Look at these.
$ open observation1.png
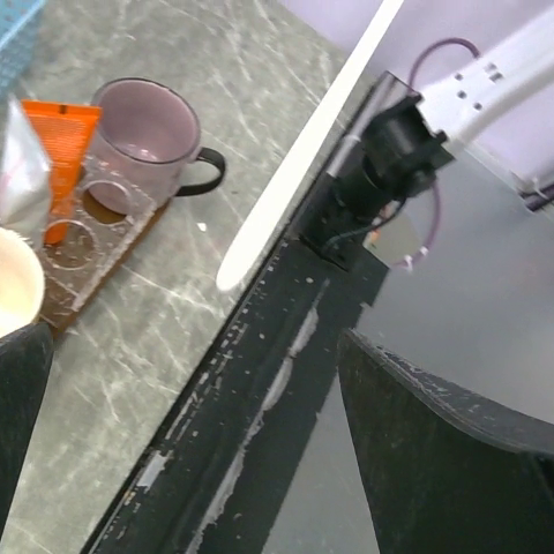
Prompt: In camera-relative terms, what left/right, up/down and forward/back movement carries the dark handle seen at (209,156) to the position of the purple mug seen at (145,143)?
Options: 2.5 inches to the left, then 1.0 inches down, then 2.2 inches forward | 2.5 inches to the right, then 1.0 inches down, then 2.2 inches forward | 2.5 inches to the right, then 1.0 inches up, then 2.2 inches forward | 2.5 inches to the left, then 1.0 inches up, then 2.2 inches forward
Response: 2.5 inches to the left, then 1.0 inches up, then 2.2 inches forward

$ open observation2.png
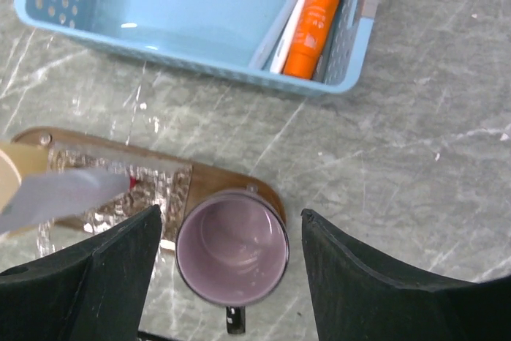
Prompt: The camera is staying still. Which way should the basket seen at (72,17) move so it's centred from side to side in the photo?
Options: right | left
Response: right

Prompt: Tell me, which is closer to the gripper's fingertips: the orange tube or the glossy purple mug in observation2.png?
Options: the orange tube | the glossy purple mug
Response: the glossy purple mug

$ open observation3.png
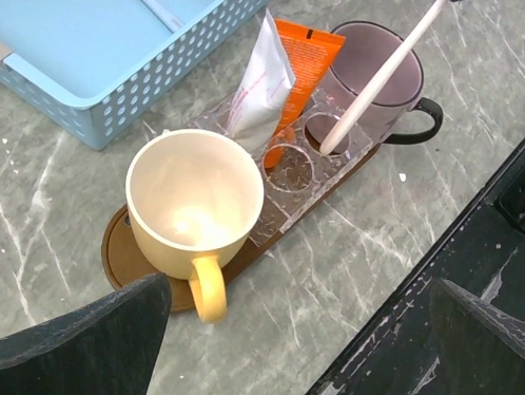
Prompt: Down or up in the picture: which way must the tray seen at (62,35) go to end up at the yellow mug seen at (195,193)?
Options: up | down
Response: down

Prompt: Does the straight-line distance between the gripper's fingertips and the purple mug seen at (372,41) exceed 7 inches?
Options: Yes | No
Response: Yes

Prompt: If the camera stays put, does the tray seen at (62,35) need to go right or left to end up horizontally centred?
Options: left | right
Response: right

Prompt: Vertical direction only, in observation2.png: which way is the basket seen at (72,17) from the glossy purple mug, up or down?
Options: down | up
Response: up

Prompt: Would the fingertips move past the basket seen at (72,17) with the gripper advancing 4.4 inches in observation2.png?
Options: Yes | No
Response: No

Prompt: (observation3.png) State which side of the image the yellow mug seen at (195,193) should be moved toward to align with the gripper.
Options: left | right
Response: right

